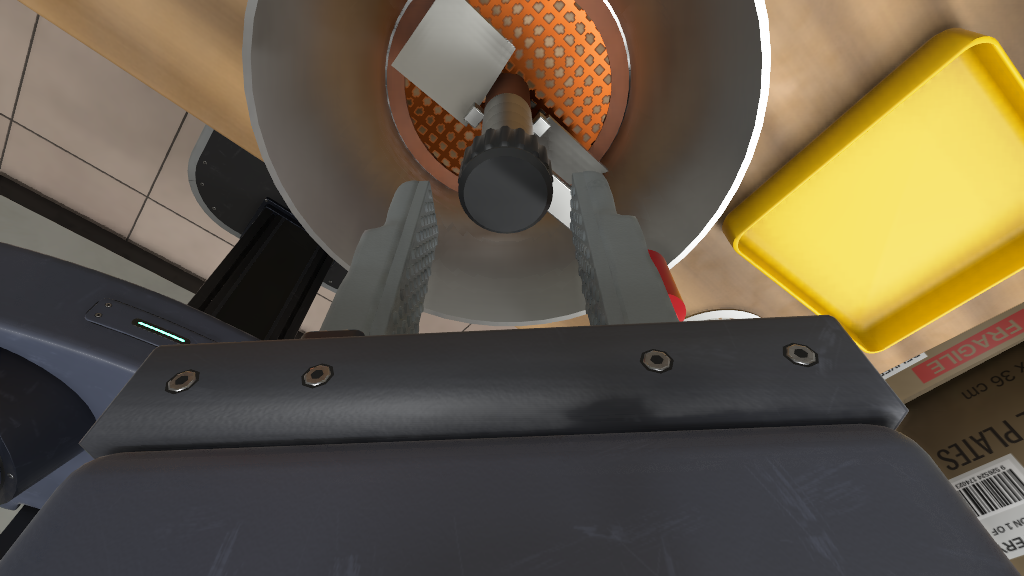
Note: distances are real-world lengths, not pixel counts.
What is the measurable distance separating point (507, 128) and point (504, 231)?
35 millimetres

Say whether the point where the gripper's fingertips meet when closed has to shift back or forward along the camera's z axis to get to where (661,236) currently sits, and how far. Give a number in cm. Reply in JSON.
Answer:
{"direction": "forward", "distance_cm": 8.1}

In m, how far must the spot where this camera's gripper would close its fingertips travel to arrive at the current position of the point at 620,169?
0.118

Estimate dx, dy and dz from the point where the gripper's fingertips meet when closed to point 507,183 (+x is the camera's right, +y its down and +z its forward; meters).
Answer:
(0.002, -0.006, 0.000)

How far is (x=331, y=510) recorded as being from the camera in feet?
0.183

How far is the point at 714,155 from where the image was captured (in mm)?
216

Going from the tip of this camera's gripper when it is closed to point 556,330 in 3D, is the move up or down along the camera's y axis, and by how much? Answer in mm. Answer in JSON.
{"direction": "down", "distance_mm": 35}

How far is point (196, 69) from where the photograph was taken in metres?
0.299

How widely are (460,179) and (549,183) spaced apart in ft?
0.097

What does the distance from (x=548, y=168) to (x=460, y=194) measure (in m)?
0.031

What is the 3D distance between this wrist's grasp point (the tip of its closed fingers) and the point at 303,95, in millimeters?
111

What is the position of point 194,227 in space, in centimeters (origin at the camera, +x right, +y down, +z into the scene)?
(-85.5, -16.3, 132.0)

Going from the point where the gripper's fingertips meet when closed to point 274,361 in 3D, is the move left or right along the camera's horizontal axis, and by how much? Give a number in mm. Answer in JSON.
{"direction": "left", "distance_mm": 34}

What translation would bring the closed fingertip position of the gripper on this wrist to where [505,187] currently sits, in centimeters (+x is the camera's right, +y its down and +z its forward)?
(0.1, -0.5, 0.0)

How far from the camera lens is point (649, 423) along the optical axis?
0.064m

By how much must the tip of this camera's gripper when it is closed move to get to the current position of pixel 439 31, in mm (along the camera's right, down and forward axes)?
(-28, -83, 50)

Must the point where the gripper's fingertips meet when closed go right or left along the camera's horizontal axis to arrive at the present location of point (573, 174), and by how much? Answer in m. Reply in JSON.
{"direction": "right", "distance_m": 0.022}

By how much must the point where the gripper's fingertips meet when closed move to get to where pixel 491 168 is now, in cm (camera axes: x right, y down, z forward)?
(-0.4, -1.1, -0.4)

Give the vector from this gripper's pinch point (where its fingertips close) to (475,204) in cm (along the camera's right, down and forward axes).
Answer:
(-0.9, 0.0, 0.4)

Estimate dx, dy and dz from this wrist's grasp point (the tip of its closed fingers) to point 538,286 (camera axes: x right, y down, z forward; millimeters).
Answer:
(18, 27, 106)
